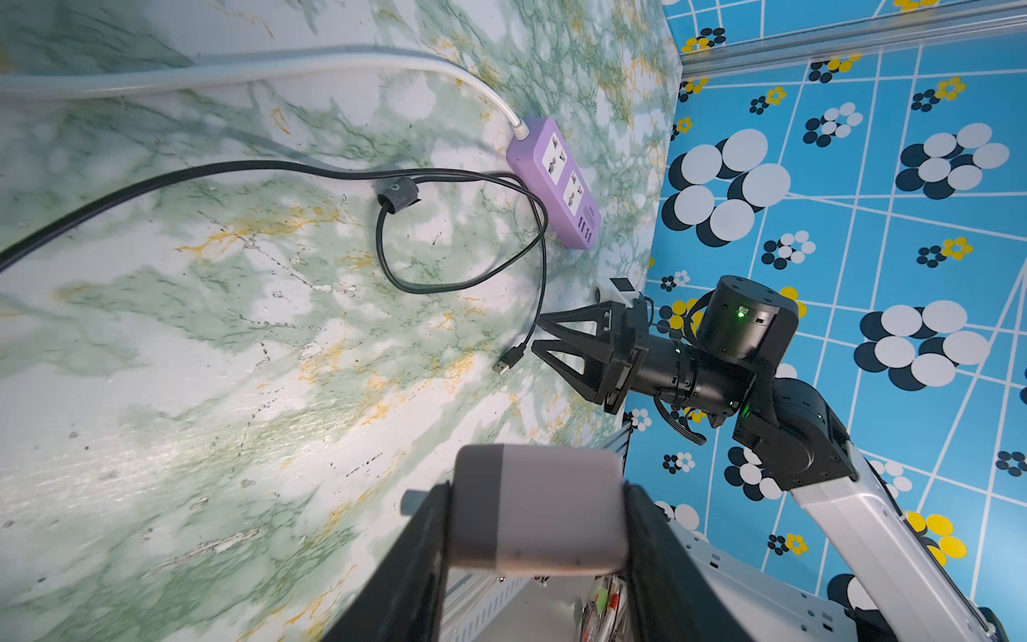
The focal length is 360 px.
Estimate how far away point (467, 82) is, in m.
0.273
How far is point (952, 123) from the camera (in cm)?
56.4
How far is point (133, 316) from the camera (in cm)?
15.4
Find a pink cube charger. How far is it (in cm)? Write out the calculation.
Position in the image: (536, 509)
Endpoints: (445, 510), (625, 510)
Size in pixels = 625 - 445 = 180 px
True size ≈ 4.2 cm
Distance = focal length * true size / size in pixels = 360 * 4.2 / 180 = 8.4 cm
